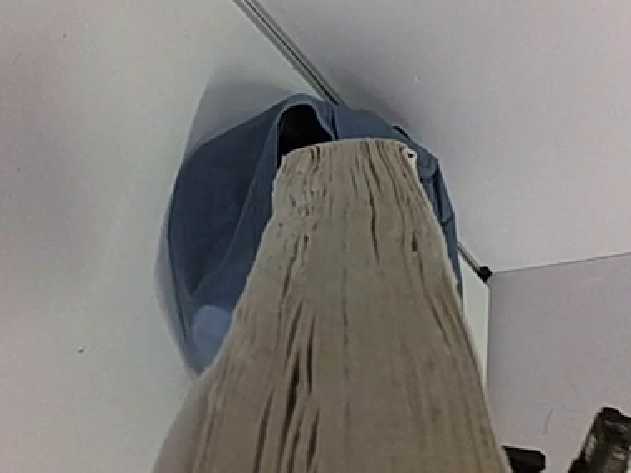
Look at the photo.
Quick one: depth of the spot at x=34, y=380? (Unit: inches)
12.4
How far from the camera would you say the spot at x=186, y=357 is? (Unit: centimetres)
42.3
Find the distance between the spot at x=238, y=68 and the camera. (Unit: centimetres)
53.0
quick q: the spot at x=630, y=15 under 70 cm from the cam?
Yep
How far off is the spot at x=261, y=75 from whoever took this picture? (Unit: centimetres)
56.2
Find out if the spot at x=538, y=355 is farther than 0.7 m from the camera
Yep
